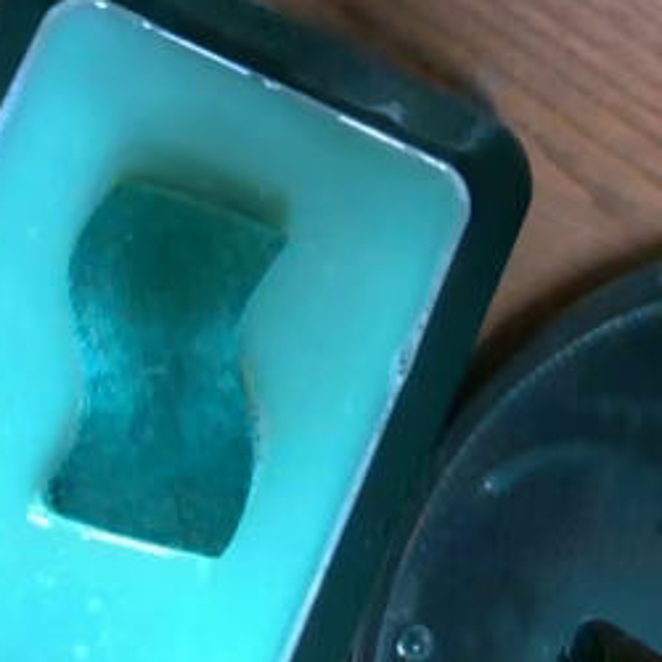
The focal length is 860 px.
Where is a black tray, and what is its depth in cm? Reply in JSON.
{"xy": [636, 496], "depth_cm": 32.9}
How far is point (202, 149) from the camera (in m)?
0.311
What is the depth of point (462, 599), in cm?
31.6
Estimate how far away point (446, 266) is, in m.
0.322
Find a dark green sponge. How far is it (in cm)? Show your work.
Position in the image: (173, 255)
Edges: (140, 538), (185, 194)
Size in pixels = √((185 − 140)² + (538 − 194)²) = 347 px
Real size ≈ 11.4 cm
Depth = focal length × real size / size in pixels = 860 × 11.4 / 347 = 28.3 cm
